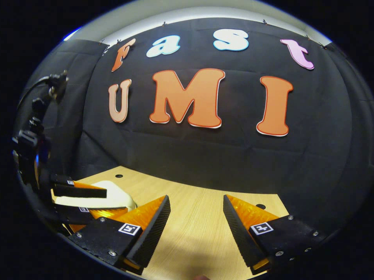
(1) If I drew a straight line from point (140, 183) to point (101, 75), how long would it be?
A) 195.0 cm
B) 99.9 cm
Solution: B
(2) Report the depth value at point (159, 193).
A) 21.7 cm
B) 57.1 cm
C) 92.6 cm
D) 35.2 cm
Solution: B
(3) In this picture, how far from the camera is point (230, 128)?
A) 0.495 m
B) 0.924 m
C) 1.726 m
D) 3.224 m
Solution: A
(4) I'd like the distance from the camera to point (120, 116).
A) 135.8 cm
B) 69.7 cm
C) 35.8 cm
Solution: B
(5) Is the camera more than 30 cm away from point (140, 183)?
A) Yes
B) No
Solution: A
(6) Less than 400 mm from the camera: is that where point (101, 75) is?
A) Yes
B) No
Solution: B
